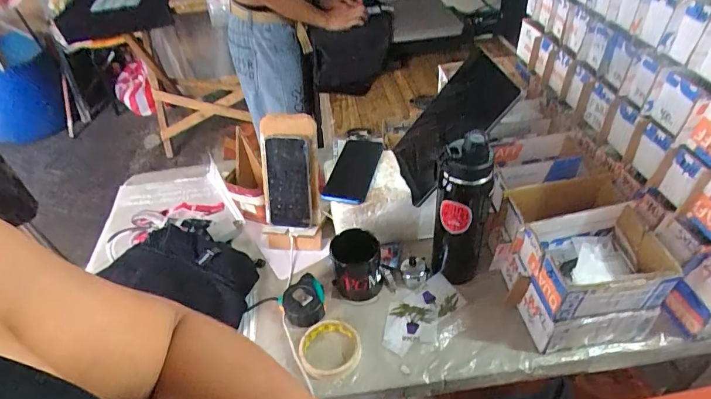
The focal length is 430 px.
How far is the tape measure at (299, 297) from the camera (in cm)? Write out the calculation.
Edges: (285, 318), (323, 288)
Physical size ≈ 8.2 cm
Size in pixels = √((323 - 285)² + (318 - 288)²) = 48 px
Distance = focal length × physical size / size in pixels = 430 × 8.2 / 48 = 73.5 cm
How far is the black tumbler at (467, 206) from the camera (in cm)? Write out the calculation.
Edges: (469, 131), (460, 284)
Physical size ≈ 24.1 cm
Size in pixels = √((469 - 460)² + (284 - 131)²) = 153 px
Distance = focal length × physical size / size in pixels = 430 × 24.1 / 153 = 67.7 cm
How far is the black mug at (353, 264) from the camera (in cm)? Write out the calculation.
Edges: (356, 228), (356, 302)
Physical size ≈ 12.5 cm
Size in pixels = 302 - 228 = 74 px
Distance = focal length × physical size / size in pixels = 430 × 12.5 / 74 = 72.6 cm
